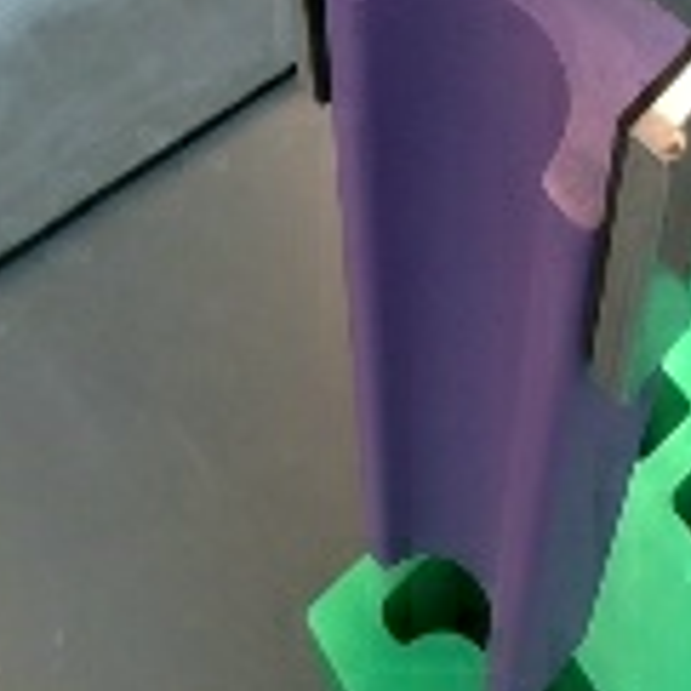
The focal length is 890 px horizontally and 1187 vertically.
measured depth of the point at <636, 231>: 10.8 centimeters.
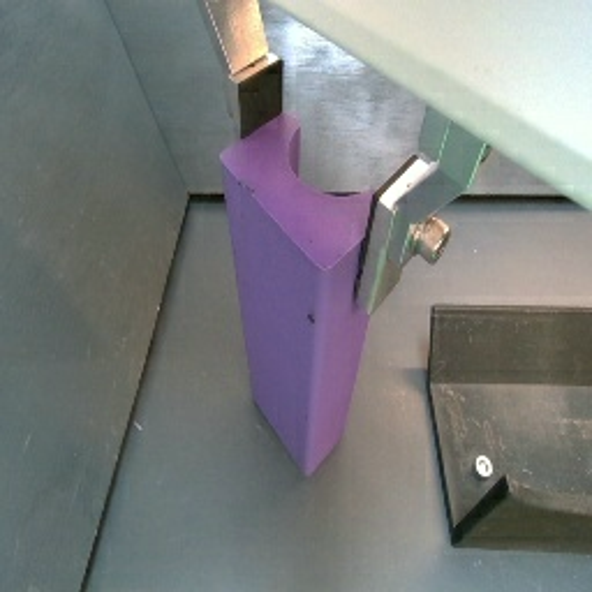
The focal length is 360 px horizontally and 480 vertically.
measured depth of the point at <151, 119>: 33.9 centimeters.
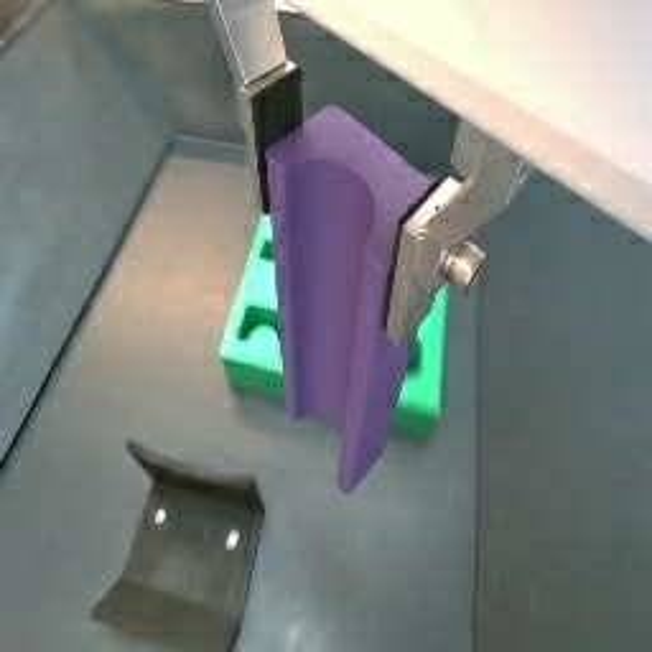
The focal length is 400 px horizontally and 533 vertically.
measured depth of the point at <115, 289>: 52.5 centimeters.
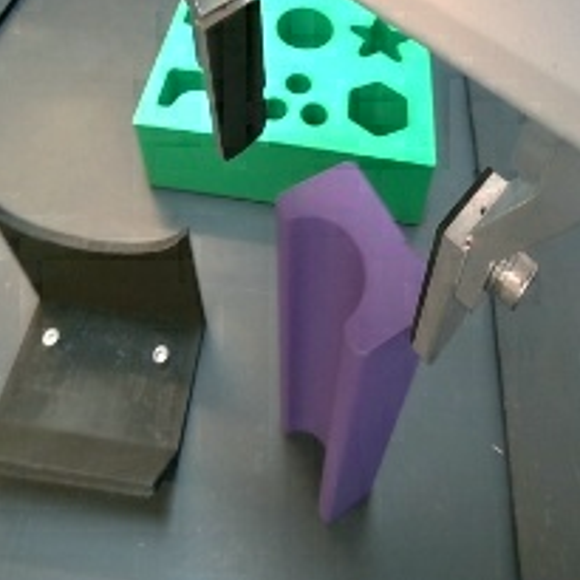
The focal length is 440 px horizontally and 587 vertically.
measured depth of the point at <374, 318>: 14.2 centimeters.
